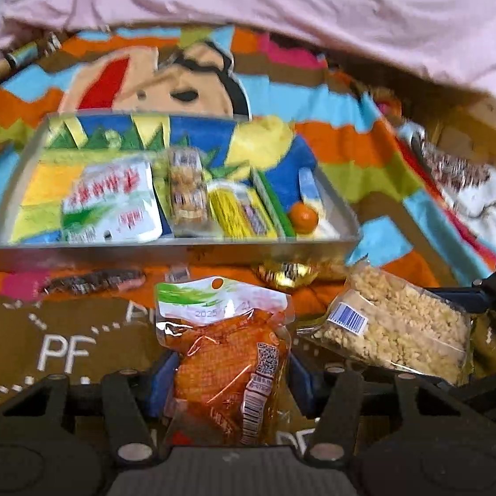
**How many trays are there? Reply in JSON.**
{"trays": 1}

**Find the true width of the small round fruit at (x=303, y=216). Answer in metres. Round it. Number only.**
0.03

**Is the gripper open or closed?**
The gripper's jaws are apart, with a clear packet of orange-red food between them.

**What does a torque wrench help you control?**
How tightly a fastener is turned

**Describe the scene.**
A shallow tray holding several packaged items sits on a colourful patterned blanket with a cartoon face. In front of it, a dark gripper is around a clear packet of orange-red food, and a bag of pale, crumbly-looking food lies to the right. A pink cloth is visible at the top.

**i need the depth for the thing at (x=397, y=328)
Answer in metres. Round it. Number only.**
0.18

